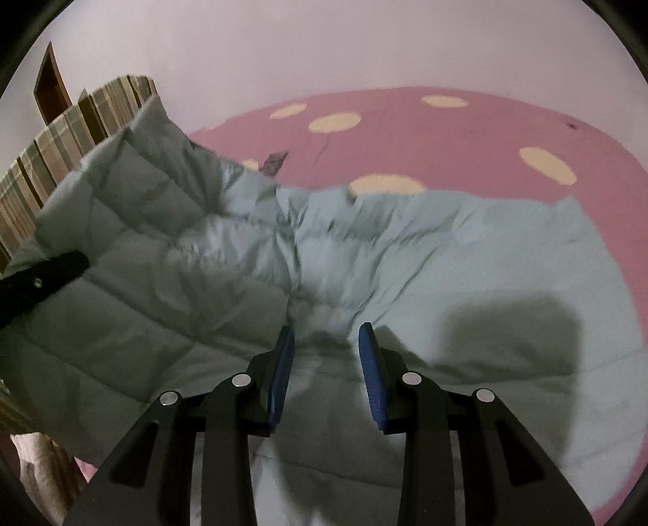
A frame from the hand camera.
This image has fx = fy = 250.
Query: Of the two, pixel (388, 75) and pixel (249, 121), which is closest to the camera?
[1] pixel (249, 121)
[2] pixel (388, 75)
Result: 2
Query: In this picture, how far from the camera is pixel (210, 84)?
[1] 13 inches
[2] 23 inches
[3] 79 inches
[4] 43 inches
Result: 2
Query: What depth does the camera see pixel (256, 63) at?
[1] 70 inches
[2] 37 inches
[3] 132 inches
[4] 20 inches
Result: 4
